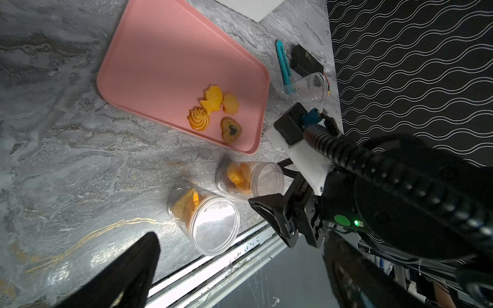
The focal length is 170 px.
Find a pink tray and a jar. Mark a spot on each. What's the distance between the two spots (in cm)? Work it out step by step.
Pink tray: at (170, 55), depth: about 30.0 cm
Jar: at (247, 180), depth: about 28.7 cm
Gap in the image plane: about 24.1 cm
Depth gap = 30.0 - 28.7 = 1.3 cm
Total distance = sqrt(gap in the image plane^2 + depth gap^2) = sqrt(24.1^2 + 1.3^2) = 24.1 cm
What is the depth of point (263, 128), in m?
0.427
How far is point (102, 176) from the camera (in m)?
0.237
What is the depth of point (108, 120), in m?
0.245
